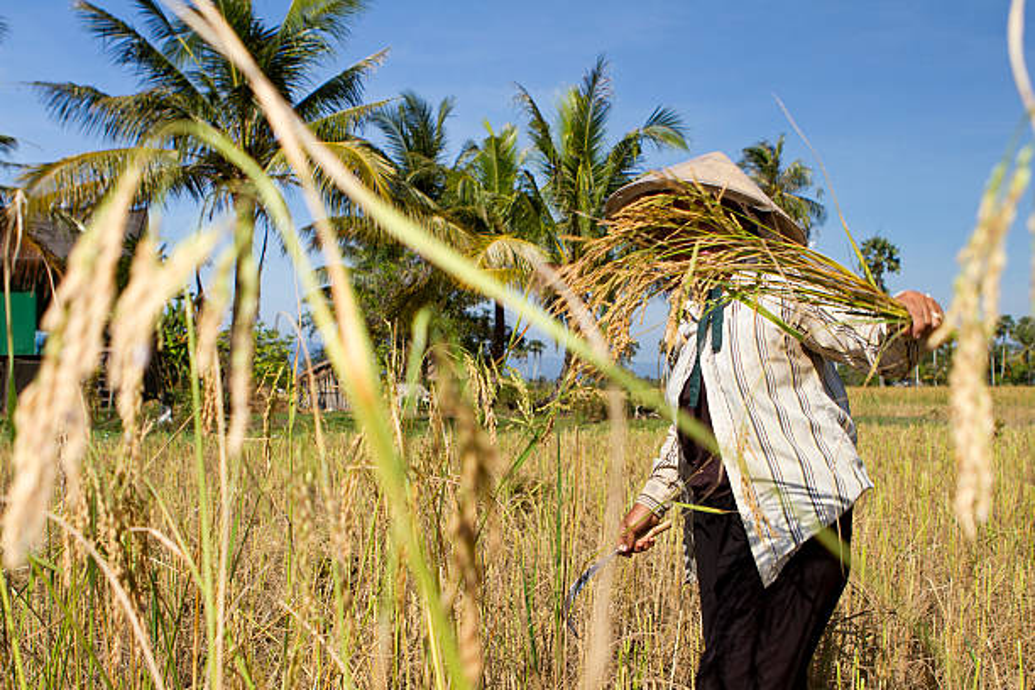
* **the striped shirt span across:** 0.51 metres
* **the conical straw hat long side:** 0.47 metres
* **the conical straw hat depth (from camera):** 2.00 metres
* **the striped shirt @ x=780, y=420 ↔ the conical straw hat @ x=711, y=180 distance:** 0.60 metres
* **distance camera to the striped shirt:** 2.07 metres
